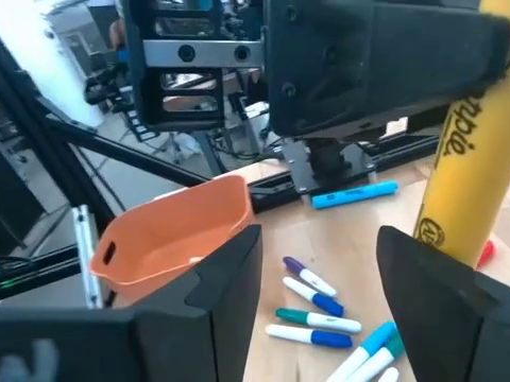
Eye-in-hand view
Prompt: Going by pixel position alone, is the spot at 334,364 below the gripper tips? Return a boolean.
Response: True.

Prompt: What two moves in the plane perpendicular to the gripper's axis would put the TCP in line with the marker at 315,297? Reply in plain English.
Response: The alignment correction needed for the marker at 315,297 in the gripper's own frame is 2.0 cm right and 17.9 cm down.

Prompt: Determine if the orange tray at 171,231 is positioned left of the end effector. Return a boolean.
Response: true

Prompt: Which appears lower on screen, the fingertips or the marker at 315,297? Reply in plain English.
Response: In the camera image, the marker at 315,297 appears lower than the fingertips.

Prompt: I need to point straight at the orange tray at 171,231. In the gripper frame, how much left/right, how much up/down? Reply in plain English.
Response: To line the gripper up with the orange tray at 171,231 in its own frame, it should move 18.1 cm left and 18.4 cm down.

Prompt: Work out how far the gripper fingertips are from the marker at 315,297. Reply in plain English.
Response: Measured from the fingertips, the marker at 315,297 is 27.3 cm away.

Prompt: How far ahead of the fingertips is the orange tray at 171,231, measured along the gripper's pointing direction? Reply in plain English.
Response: The axial distance from the jaws to the orange tray at 171,231 is 36.2 cm.

